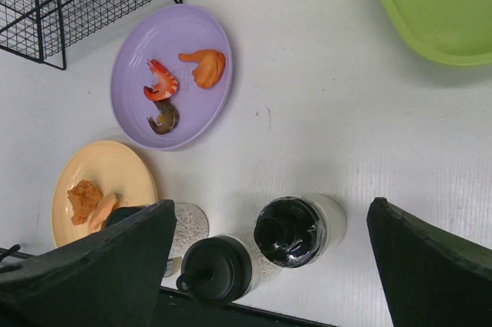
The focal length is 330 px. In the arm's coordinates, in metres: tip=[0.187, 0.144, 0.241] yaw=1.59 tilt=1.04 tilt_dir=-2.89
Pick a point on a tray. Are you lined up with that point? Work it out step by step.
Tray: pixel (470, 21)
Going straight down, the gripper lands at: (353, 205)
Error right in the image ≈ 0.123 m
Error up in the image ≈ 0.184 m
Image right, in the arm's axes = (cos(yaw), sin(yaw)) = (cos(1.59), sin(1.59)) = (-0.019, 1.000)
Image up, in the arm's axes = (-sin(yaw), cos(yaw)) = (-1.000, -0.019)
Move = error right × image right + error up × image up = 0.123 × (-0.019, 1.000) + 0.184 × (-1.000, -0.019) = (-0.186, 0.120) m
New position = tip + move = (0.187, 0.144) + (-0.186, 0.120) = (0.001, 0.264) m
Length of the move = √((-0.186)² + 0.120²) = 0.221 m
Lined up (within 0.02 m)? 0.221 ≥ 0.02, so no
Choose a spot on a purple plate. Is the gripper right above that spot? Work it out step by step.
Purple plate: pixel (179, 30)
Going straight down, the gripper lands at: (353, 205)
Error right in the image ≈ -0.226 m
Error up in the image ≈ 0.242 m
Image right, in the arm's axes = (cos(yaw), sin(yaw)) = (cos(1.59), sin(1.59)) = (-0.019, 1.000)
Image up, in the arm's axes = (-sin(yaw), cos(yaw)) = (-1.000, -0.019)
Move = error right × image right + error up × image up = -0.226 × (-0.019, 1.000) + 0.242 × (-1.000, -0.019) = (-0.238, -0.231) m
New position = tip + move = (0.187, 0.144) + (-0.238, -0.231) = (-0.051, -0.087) m
Length of the move = √((-0.238)² + (-0.231)²) = 0.332 m
Lined up (within 0.02 m)? 0.332 ≥ 0.02, so no
